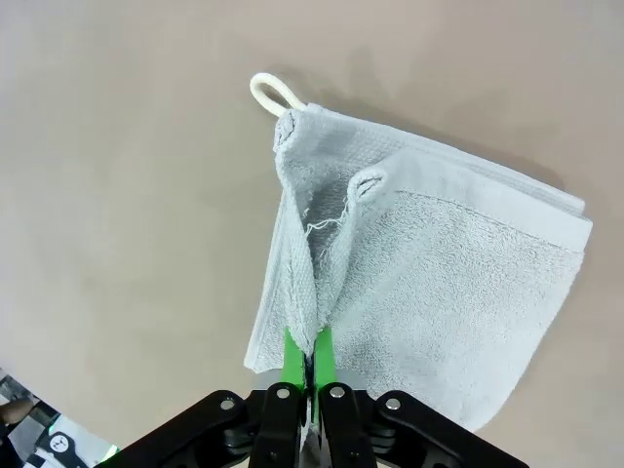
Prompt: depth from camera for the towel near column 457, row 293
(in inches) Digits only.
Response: 6.9

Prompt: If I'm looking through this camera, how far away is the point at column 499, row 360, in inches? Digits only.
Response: 7.3

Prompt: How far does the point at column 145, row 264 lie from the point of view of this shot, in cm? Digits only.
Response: 23.2

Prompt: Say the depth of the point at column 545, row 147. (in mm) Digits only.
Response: 158

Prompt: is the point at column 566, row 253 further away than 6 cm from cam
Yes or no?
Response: Yes

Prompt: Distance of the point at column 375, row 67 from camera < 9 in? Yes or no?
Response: Yes

